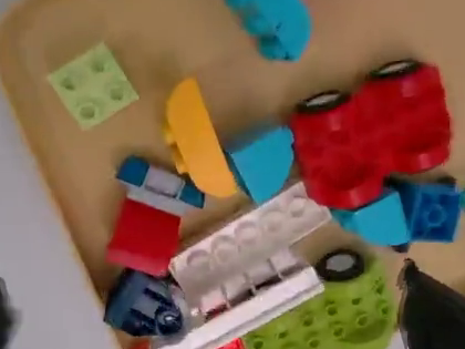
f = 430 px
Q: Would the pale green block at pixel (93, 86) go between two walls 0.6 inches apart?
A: no
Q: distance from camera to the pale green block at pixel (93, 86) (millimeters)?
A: approximately 211 millimeters
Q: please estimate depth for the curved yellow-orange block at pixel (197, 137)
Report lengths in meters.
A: approximately 0.212 meters
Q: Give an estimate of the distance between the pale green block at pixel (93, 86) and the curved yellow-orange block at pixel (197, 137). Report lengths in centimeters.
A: approximately 5.7 centimeters
